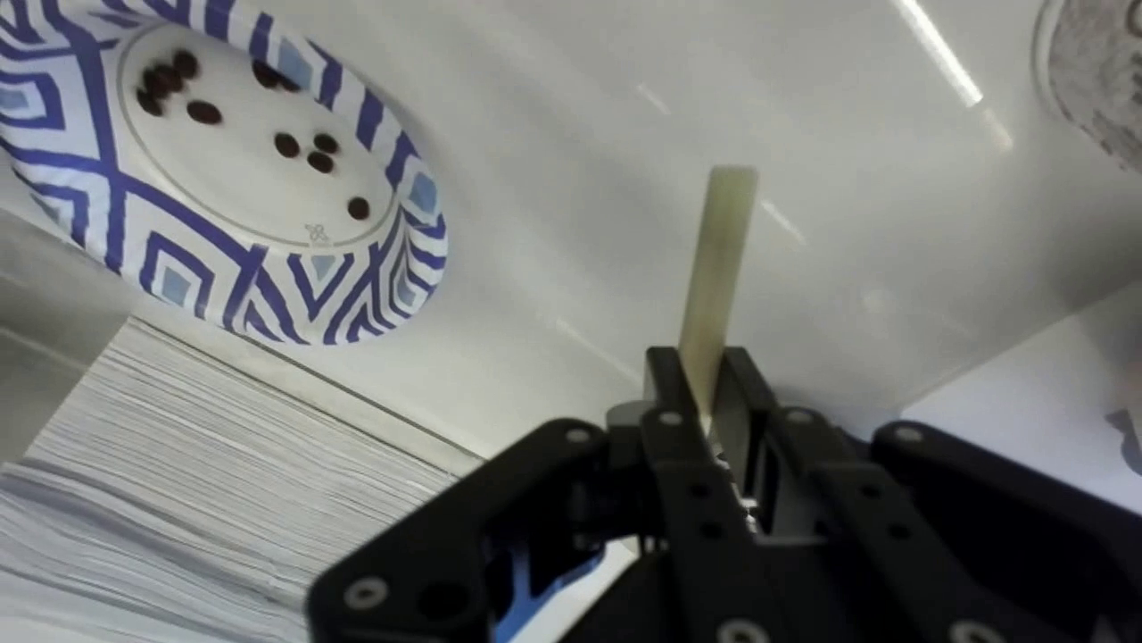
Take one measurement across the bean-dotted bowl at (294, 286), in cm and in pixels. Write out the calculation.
Actual span ≈ 14.9 cm
Opposite edges: (13, 173), (432, 173)
Apparent span = 432 − 13 = 419 px
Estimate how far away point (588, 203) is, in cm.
25.1
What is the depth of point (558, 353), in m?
0.326
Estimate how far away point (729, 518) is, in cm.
9.1
